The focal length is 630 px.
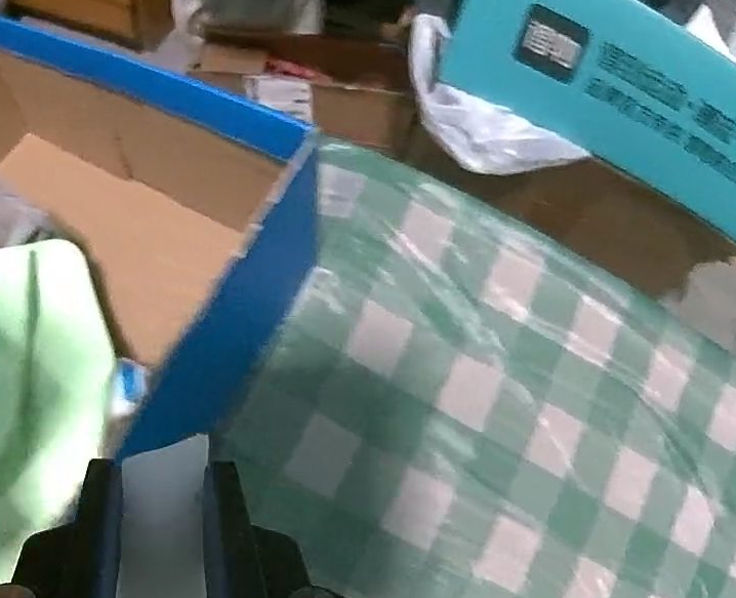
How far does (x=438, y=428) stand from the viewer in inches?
13.00

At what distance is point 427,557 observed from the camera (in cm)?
30.5

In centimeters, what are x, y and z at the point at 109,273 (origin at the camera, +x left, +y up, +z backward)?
(14.1, 1.5, -32.6)

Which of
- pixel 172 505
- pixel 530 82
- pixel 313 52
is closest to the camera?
pixel 172 505

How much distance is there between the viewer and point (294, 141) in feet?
0.807

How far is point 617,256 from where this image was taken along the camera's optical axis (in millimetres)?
624

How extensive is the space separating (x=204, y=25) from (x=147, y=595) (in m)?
0.756

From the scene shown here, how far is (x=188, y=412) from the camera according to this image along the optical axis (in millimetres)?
237

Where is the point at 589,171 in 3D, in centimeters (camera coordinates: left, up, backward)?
(-19.8, 10.7, -51.9)

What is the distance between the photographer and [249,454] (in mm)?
295

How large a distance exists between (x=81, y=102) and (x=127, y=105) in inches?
1.52

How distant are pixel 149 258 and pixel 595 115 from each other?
36.0 cm

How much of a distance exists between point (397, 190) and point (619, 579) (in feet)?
0.852

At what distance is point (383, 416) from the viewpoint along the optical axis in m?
0.323

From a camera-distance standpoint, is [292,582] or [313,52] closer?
[292,582]

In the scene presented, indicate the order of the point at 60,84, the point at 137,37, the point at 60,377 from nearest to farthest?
1. the point at 60,377
2. the point at 60,84
3. the point at 137,37

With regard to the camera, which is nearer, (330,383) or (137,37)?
(330,383)

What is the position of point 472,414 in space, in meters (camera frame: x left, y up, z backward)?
(-0.058, -0.061, -0.338)

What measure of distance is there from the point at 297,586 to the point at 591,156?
1.592 ft

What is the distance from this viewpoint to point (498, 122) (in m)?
0.492

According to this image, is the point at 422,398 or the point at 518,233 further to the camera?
the point at 518,233

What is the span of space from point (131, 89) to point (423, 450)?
22.9 centimetres

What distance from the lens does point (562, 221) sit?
0.602 metres
